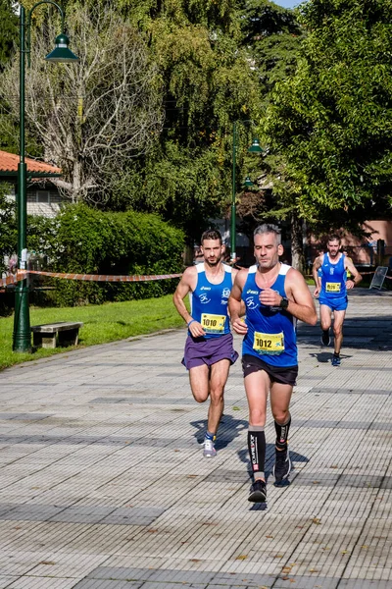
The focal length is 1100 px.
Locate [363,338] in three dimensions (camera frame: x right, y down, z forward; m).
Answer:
(3.10, 0.81, 20.44)

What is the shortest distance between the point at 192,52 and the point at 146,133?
324cm

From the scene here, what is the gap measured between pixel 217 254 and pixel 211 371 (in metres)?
0.97

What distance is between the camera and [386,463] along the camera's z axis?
8.46 m

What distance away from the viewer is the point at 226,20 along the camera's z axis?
4091 centimetres

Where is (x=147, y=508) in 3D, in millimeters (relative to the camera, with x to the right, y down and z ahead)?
(-313, 1373, 7102)

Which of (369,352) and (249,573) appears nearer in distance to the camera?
(249,573)

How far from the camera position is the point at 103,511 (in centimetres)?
699

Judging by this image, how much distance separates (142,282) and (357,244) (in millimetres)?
31179

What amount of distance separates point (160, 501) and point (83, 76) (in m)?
31.5

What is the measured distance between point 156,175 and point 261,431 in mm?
32637

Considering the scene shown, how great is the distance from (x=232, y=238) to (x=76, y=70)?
328 inches

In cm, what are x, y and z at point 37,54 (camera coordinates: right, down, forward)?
(-534, -808, 3716)

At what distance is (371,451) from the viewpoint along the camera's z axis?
9000 mm

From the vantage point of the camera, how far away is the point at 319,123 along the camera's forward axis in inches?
685

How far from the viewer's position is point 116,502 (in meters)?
7.27

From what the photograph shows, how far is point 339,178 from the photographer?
17.0 meters

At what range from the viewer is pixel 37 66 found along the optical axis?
122 feet

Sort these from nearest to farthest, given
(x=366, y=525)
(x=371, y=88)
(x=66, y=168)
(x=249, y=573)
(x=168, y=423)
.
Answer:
1. (x=249, y=573)
2. (x=366, y=525)
3. (x=168, y=423)
4. (x=371, y=88)
5. (x=66, y=168)

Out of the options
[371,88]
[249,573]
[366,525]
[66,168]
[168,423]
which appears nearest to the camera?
[249,573]

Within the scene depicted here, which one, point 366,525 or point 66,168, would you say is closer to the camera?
point 366,525

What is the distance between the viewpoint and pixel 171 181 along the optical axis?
3944cm

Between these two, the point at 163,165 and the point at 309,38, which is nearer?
the point at 309,38
